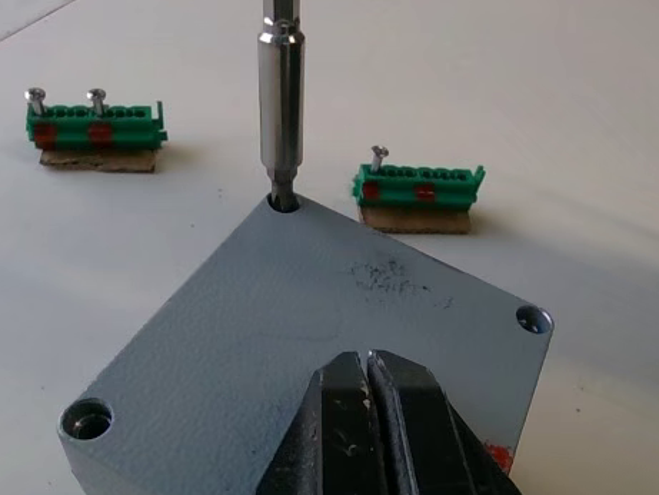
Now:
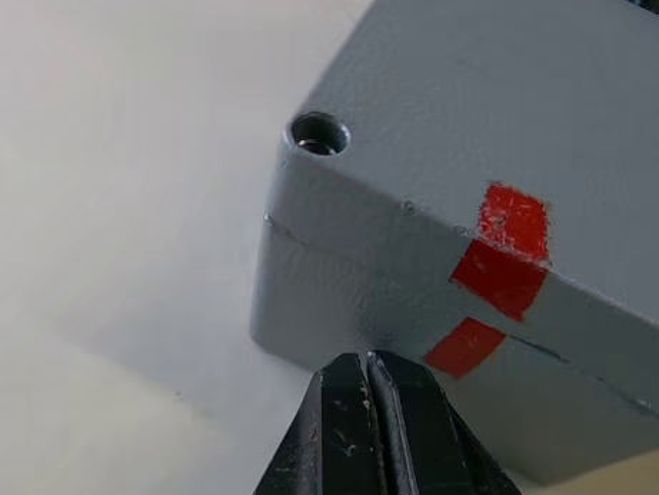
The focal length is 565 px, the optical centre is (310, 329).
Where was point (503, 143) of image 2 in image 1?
hidden
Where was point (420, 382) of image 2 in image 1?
on the gripper
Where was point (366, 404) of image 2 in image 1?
on the gripper
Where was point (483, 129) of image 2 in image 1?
hidden
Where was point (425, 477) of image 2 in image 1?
on the gripper
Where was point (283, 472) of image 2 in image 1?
on the gripper
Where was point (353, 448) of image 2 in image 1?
on the gripper
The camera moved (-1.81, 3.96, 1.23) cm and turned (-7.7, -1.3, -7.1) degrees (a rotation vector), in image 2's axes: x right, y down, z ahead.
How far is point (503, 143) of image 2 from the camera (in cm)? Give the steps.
Match in image 1: hidden, so can't triangulate
Depth by eye ≈ 7.8 cm
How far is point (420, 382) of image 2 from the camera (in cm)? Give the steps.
Match in image 1: it moves with the camera, so can't triangulate
Depth by eye ≈ 8.3 cm
